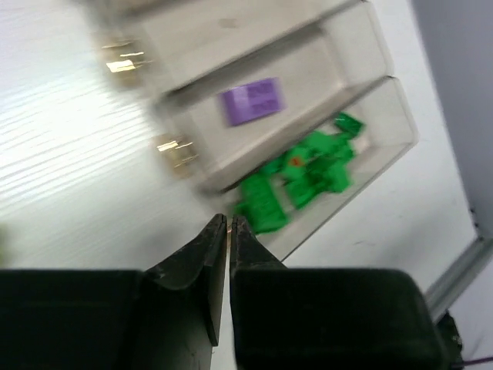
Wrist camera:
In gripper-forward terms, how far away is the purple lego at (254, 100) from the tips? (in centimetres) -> In the gripper's forward direction, the gap from the tips to the purple lego at (254, 100) measures 15.6 centimetres.
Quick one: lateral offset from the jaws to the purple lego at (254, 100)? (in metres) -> To be in line with the purple lego at (254, 100), the fingertips should slide 0.017 metres to the right.
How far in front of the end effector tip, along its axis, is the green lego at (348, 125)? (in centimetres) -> Along the gripper's pointing direction, the green lego at (348, 125) lies ahead of the fingertips by 18.5 centimetres.
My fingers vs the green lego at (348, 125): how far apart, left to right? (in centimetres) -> The sideways correction needed to align the end effector with the green lego at (348, 125) is 12.3 centimetres to the right.
